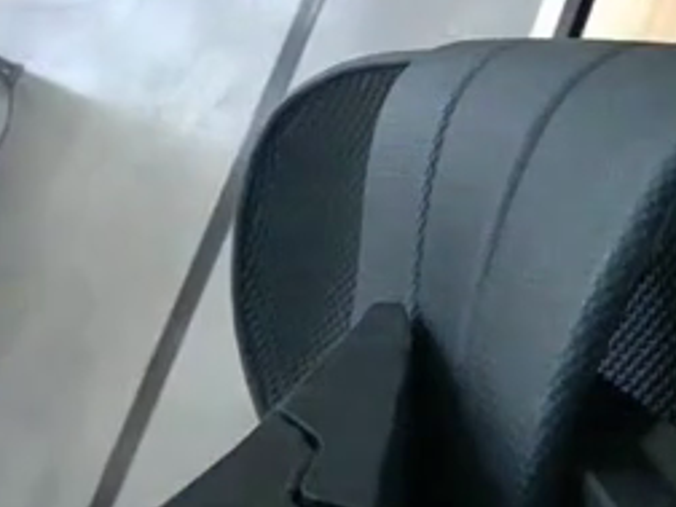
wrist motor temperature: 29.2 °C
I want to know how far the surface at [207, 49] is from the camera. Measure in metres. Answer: 2.1
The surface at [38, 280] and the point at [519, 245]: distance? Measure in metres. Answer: 2.4
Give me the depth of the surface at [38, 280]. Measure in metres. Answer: 2.3
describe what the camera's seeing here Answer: A dark gripper finger is up against a curved grey-black object with mesh sections and stitched-looking seams, with a pale, smooth surface crossed by a dark line behind it.
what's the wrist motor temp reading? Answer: The wrist motor is reading 29.2 °C.
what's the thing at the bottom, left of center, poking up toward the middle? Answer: It looks like a dark, angular gripper finger.
